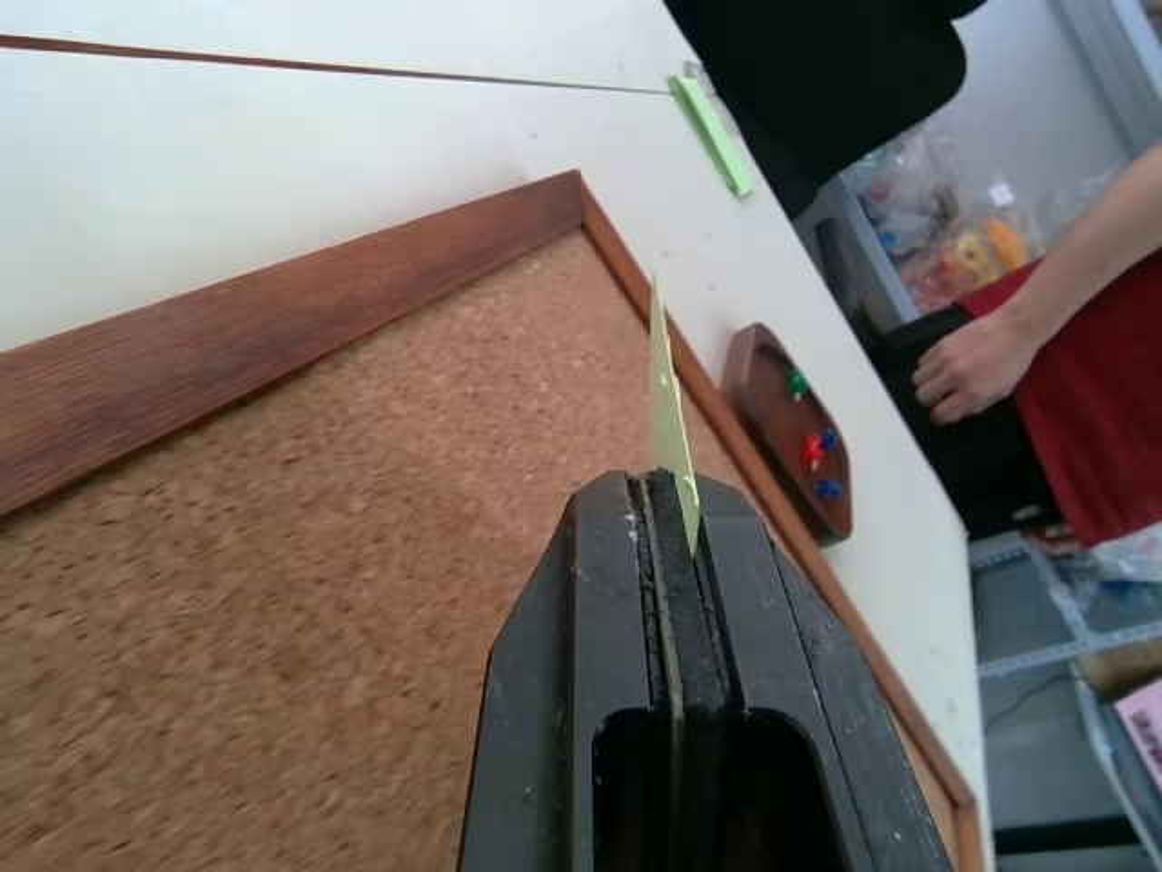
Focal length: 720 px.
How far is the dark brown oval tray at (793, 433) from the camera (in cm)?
33.4
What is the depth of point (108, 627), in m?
0.091
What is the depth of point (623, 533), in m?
0.074
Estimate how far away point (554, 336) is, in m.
0.201
